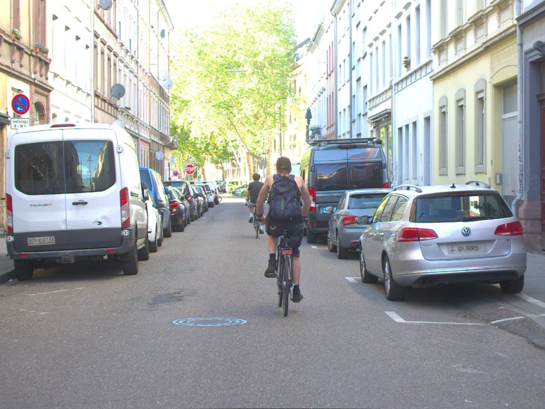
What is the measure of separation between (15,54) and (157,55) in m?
45.7

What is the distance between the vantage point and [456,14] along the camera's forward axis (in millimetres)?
33459

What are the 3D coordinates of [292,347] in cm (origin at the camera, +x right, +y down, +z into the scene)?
(19, 131, 1079)

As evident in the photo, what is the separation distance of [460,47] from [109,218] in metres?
16.2

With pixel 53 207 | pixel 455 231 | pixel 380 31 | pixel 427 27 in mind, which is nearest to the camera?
pixel 455 231

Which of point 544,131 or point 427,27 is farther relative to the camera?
point 427,27

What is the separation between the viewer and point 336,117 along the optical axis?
7818 centimetres

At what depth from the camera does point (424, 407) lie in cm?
805

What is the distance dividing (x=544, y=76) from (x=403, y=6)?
67.9 feet

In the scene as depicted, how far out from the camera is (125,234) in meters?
18.5

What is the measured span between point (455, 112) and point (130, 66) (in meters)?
29.2

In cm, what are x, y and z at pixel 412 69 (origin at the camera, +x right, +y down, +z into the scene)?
(494, -473, 4117)

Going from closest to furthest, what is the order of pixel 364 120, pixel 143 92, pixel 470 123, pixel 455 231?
pixel 455 231 → pixel 470 123 → pixel 364 120 → pixel 143 92

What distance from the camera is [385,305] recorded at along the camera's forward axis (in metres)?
14.7

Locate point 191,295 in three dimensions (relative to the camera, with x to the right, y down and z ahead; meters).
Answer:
(-1.07, 1.20, 15.41)

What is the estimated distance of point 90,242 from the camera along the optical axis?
60.6 feet

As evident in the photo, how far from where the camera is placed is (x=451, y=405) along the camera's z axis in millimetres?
8101

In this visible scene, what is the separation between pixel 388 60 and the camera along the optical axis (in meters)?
49.1

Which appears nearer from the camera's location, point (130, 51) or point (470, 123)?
point (470, 123)

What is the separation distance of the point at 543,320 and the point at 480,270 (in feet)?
5.71

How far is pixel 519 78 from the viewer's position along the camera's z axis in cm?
2454

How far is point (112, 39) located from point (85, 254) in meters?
34.4

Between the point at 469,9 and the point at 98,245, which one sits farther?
the point at 469,9
